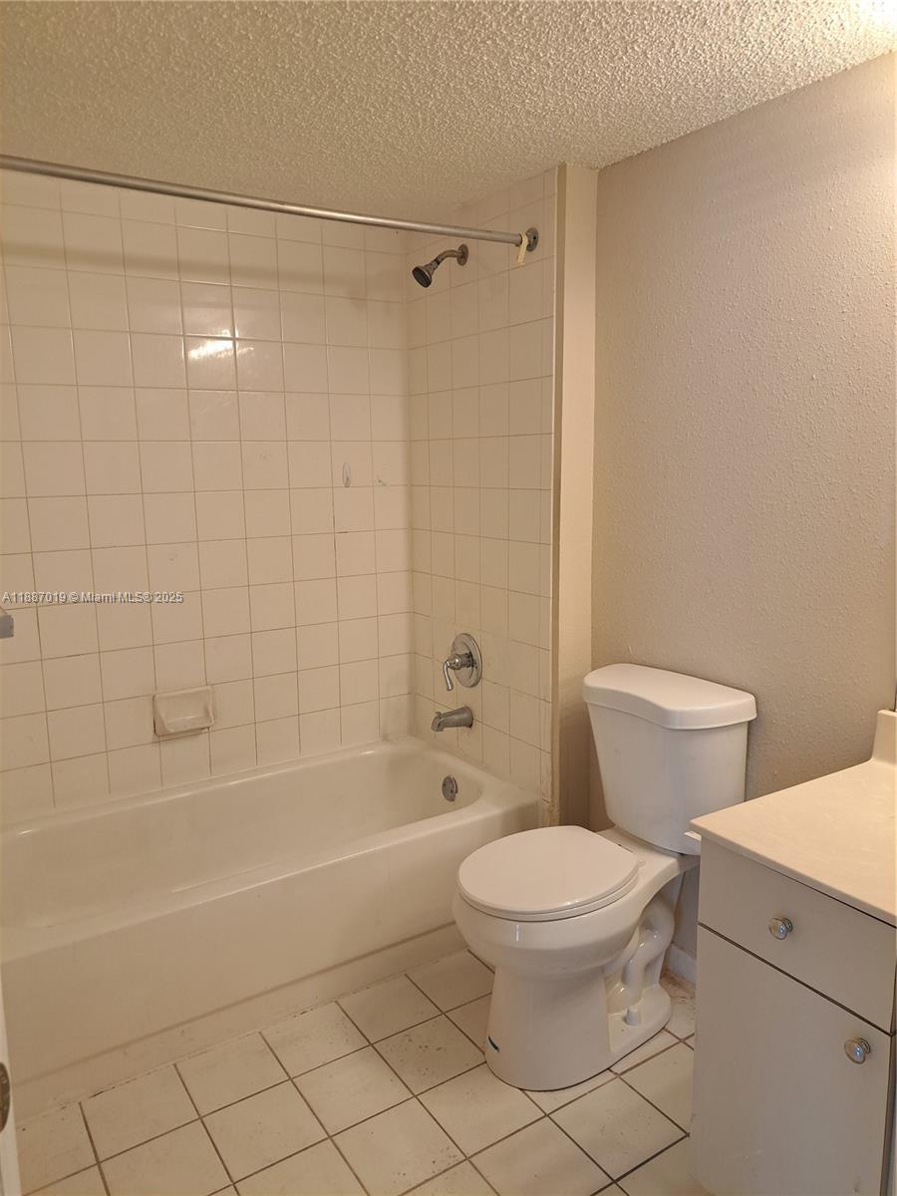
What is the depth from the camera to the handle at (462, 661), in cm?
270.0
